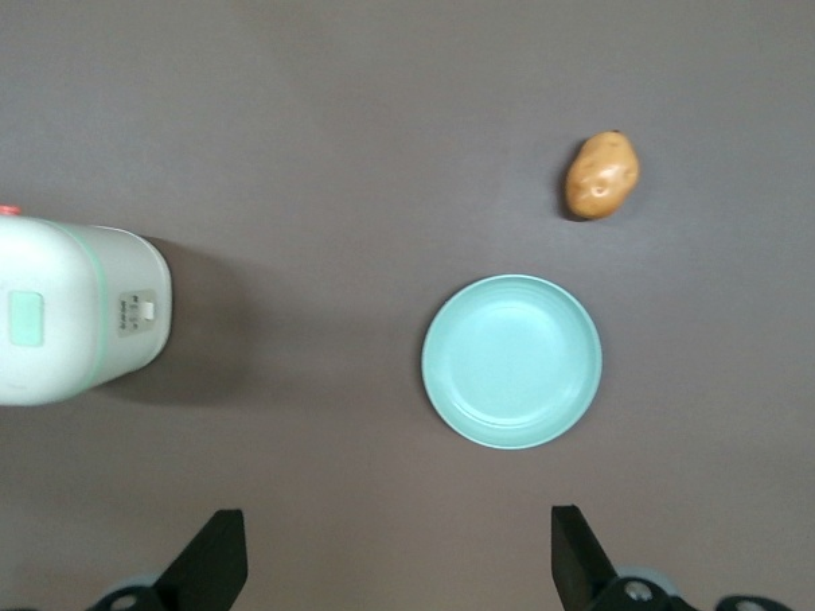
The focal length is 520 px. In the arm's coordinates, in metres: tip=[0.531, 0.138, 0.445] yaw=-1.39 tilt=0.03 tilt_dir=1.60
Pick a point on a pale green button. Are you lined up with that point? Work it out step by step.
Pale green button: pixel (24, 303)
Going straight down, the gripper lands at: (439, 324)
Offset right in the image ≈ -0.332 m
Offset up in the image ≈ 0.042 m
Image right, in the arm's axes = (cos(yaw), sin(yaw)) = (cos(-1.39), sin(-1.39)) = (0.180, -0.984)
Image up, in the arm's axes = (-sin(yaw), cos(yaw)) = (0.984, 0.180)
Move = offset right · image right + offset up · image up = -0.332 · (0.180, -0.984) + 0.042 · (0.984, 0.180) = (-0.018, 0.334) m
Target = tip + move = (0.531, 0.138) + (-0.018, 0.334) = (0.513, 0.472) m
Distance to move = √((-0.018)² + 0.334²) = 0.334 m
Lined up (within 0.02 m)? 0.334 ≥ 0.02, so no
